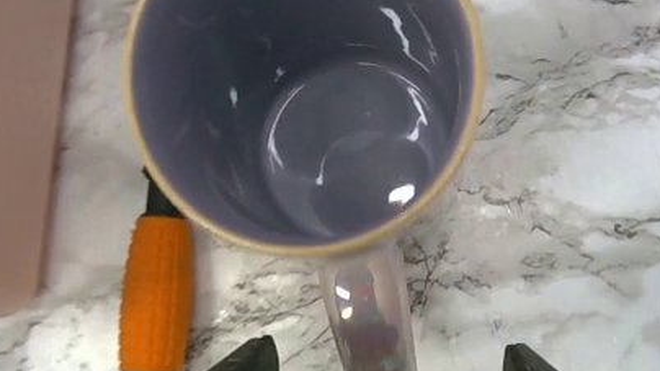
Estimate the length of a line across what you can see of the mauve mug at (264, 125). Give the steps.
Actual span: about 7.9 cm
Opposite edges: (125, 92), (455, 170)
Span in the image = sqrt((455 - 125)^2 + (170 - 92)^2) = 339 px
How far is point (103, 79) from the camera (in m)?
0.27
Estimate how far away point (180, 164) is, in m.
0.16
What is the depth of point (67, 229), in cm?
26.9
